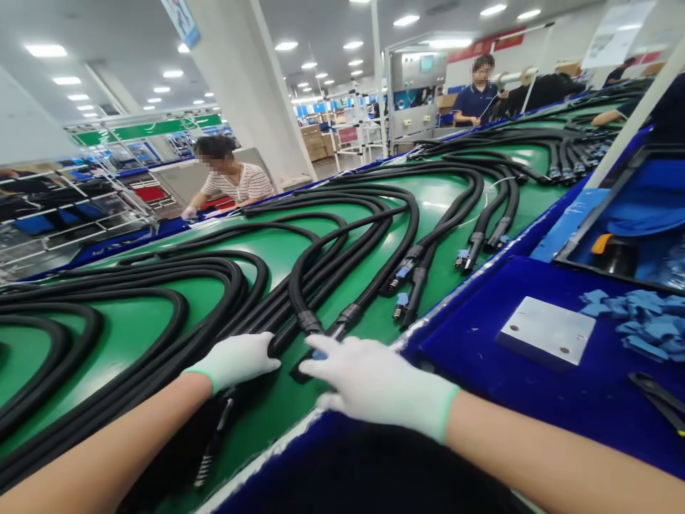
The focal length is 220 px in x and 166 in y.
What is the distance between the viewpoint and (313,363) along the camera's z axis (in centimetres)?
31.5

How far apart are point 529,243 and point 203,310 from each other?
3.232 feet

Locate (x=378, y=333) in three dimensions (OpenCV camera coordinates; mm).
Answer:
(76, 212, 471)

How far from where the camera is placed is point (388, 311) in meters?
0.51

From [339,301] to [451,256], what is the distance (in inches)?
15.00

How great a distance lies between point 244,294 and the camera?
2.099ft

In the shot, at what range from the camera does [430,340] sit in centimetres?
39.1

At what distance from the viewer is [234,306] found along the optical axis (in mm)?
584

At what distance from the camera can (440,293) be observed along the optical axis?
0.54 metres

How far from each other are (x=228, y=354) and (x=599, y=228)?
96.1cm

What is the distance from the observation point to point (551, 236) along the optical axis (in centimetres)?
68.6

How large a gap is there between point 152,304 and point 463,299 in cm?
90.4

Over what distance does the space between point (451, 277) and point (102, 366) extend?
2.963ft

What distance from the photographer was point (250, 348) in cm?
37.1

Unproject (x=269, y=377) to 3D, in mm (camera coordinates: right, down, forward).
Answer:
(-134, 294, 414)

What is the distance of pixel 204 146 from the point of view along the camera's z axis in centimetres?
130.9

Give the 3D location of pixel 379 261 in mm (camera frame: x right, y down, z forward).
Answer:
(119, 18, 729)

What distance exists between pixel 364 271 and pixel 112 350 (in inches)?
28.45
